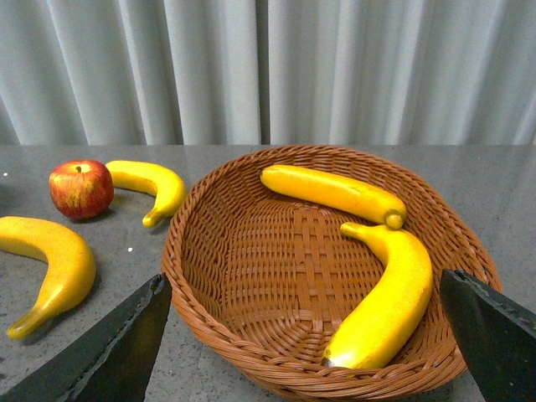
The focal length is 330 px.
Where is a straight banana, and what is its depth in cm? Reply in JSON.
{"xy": [334, 192], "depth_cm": 38.4}
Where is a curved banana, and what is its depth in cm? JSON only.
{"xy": [389, 297], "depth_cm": 24.1}
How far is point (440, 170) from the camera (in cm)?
54.5
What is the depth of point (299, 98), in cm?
63.4
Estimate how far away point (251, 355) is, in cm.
18.2
